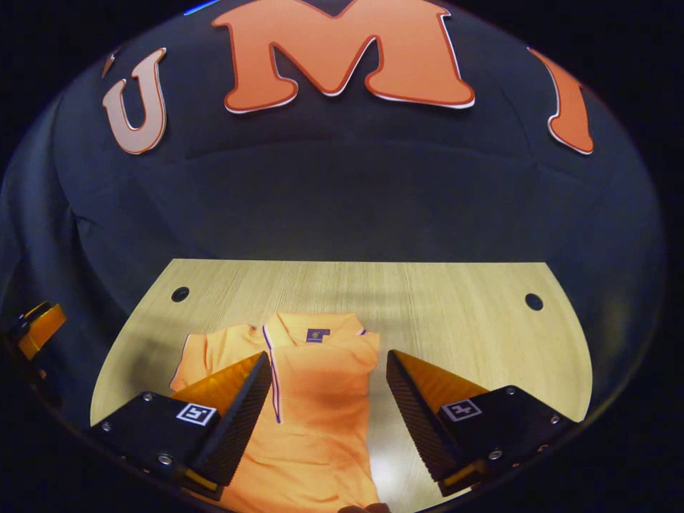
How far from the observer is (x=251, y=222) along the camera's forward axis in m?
0.460

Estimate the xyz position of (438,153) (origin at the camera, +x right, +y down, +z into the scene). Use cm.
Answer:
(15.6, -18.3, 30.3)

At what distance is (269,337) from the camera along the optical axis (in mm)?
361

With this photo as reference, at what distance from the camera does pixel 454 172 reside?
0.324 meters

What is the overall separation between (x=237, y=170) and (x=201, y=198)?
0.134 m

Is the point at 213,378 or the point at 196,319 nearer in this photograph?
the point at 213,378

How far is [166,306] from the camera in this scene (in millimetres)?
417

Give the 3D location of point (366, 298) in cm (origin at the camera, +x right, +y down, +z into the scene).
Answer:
(5.0, 9.4, 44.2)

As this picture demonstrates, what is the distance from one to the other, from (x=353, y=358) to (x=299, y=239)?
299mm

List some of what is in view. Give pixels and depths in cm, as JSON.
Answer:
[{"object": "orange polo shirt", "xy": [310, 399], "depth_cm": 27.3}, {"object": "wooden table", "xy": [470, 313], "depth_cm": 38.3}]

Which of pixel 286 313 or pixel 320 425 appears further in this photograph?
pixel 286 313

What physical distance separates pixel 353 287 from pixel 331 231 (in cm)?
13.9

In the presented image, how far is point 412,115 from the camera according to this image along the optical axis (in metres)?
0.259

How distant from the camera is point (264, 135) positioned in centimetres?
30.3

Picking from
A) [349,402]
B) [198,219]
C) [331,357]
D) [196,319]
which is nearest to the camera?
[349,402]

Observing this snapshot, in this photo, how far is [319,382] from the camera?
0.980ft

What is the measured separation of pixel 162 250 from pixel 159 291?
0.641ft

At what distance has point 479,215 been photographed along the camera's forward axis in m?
0.385
